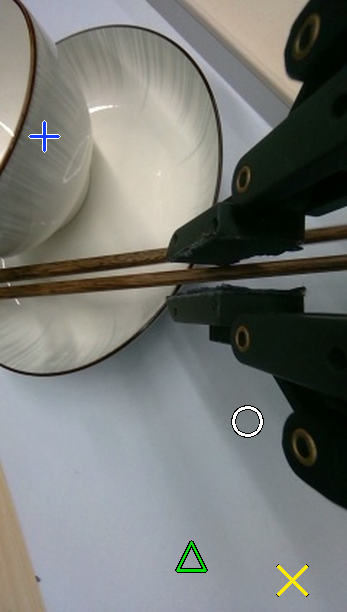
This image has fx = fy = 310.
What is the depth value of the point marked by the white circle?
It's 137 millimetres away.
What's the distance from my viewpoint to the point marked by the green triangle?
I'd estimate 140 millimetres.
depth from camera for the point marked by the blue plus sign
117 millimetres.
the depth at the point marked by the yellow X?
123 millimetres or so.
